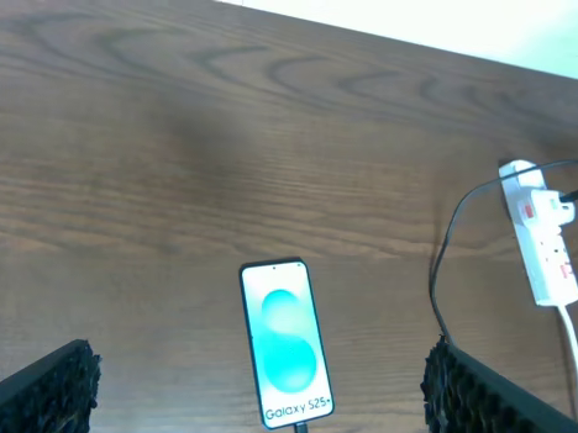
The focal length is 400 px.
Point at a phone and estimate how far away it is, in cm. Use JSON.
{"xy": [284, 339], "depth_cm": 40.5}
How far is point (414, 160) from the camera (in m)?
0.550
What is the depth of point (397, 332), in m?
0.456
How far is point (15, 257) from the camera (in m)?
0.361
